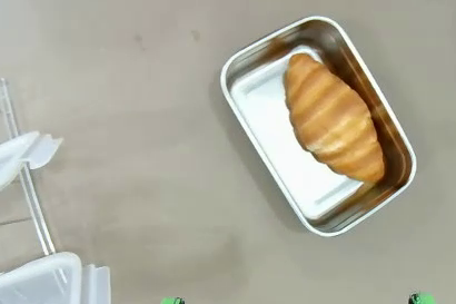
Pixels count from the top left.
1. What's the z-distance of the golden-brown ridged croissant-like roll at pixel x=330, y=117 from the camera, in meters?
0.361
2. Estimate the golden-brown ridged croissant-like roll at pixel x=330, y=117's real width, not how big it looks in the image. Use meters.
0.071
3. Figure out the length of the golden-brown ridged croissant-like roll at pixel x=330, y=117. Use meters.
0.127
